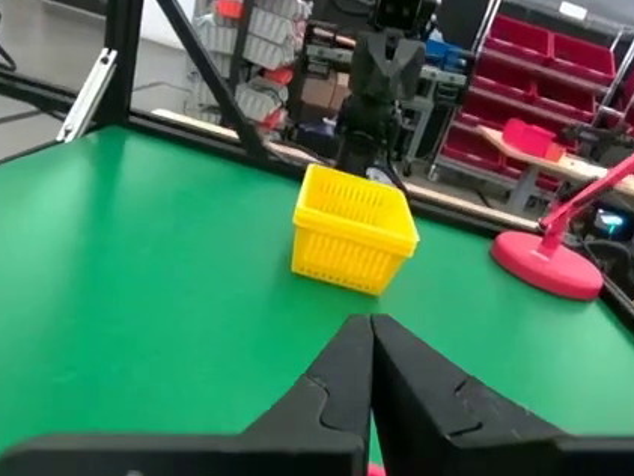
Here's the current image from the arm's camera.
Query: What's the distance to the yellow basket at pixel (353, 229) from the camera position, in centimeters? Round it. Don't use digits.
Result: Forty-two centimetres.
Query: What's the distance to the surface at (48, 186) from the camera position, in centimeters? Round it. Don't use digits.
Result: Forty-eight centimetres.
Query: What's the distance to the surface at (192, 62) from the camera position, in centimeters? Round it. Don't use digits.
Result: Sixty-six centimetres.
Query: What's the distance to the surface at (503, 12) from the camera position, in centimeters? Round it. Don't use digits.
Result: Three hundred eighty-four centimetres.
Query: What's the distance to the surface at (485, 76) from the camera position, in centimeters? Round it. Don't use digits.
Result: Three hundred ninety centimetres.
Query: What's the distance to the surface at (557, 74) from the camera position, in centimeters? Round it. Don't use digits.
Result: Three hundred seventy-eight centimetres.
